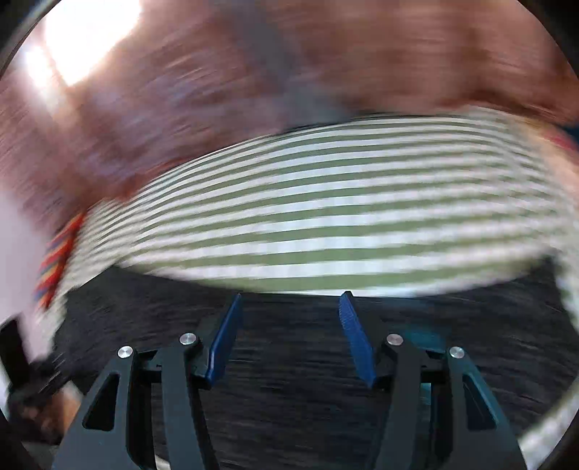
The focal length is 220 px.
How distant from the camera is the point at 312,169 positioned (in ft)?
0.962

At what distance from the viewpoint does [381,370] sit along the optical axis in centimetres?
6.2

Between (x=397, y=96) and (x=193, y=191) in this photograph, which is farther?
(x=193, y=191)

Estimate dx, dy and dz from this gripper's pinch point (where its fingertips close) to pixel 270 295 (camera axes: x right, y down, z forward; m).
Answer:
(-0.018, 0.012, 0.069)

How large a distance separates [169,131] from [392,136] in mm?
458

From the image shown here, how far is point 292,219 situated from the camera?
25.3 centimetres

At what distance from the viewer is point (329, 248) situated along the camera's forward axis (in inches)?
8.59

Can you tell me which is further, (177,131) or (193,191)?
(177,131)

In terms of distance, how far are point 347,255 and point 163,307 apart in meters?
0.216

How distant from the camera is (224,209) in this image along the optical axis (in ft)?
1.004

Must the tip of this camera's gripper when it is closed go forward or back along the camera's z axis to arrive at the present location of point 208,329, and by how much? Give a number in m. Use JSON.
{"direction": "back", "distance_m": 0.046}

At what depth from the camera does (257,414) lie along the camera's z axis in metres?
0.136

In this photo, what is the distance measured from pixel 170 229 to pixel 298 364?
0.284 metres

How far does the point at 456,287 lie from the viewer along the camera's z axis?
0.151 meters

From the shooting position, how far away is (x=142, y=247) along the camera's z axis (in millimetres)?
322

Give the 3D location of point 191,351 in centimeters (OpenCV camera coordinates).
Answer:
(-3.5, 4.0, 6.9)

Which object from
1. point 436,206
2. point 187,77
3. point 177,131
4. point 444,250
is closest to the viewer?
point 444,250

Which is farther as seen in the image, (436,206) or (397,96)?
(397,96)

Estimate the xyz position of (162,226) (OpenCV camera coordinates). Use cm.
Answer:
(-21.7, -2.7, 33.6)

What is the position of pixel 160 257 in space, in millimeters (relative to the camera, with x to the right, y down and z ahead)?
(-191, 22, 290)

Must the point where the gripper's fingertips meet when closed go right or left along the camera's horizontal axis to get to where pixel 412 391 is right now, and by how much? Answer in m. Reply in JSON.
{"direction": "right", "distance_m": 0.035}

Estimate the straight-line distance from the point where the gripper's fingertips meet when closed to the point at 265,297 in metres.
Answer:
0.075

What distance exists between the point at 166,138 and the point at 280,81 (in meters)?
0.318

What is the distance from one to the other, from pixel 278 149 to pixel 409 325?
0.313 m

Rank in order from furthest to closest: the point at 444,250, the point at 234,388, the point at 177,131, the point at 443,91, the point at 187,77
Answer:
the point at 177,131 → the point at 187,77 → the point at 443,91 → the point at 444,250 → the point at 234,388

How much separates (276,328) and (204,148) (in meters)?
0.456

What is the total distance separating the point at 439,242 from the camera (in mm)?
181
